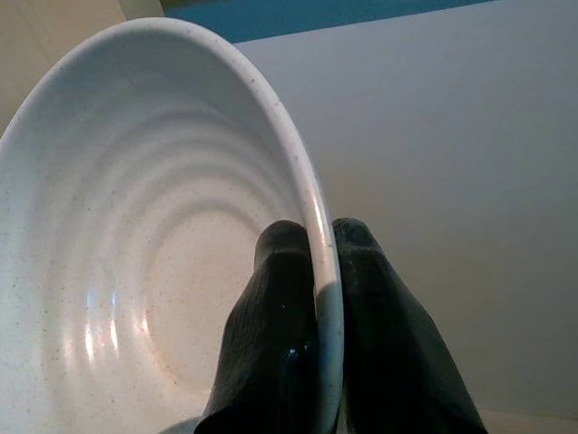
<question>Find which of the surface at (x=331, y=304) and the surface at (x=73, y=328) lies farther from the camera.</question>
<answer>surface at (x=73, y=328)</answer>
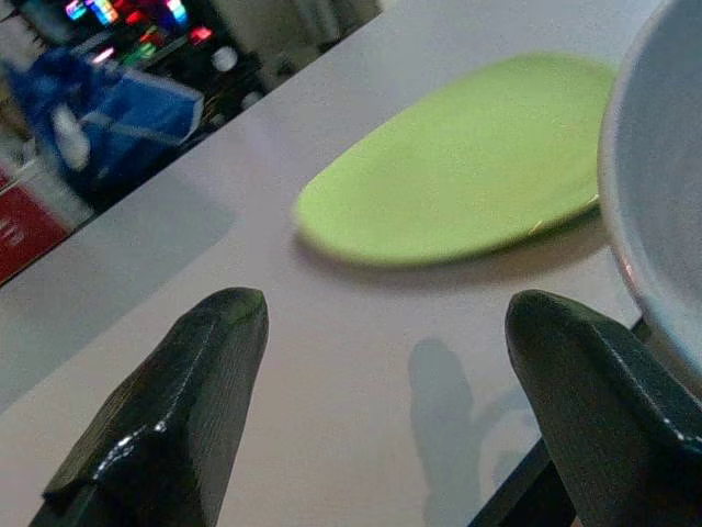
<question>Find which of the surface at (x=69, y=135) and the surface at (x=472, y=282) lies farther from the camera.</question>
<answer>surface at (x=69, y=135)</answer>
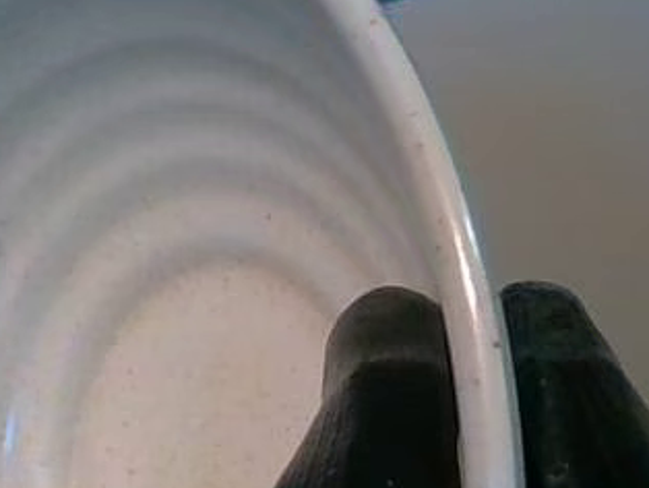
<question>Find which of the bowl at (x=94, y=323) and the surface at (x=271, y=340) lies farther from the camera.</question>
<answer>bowl at (x=94, y=323)</answer>
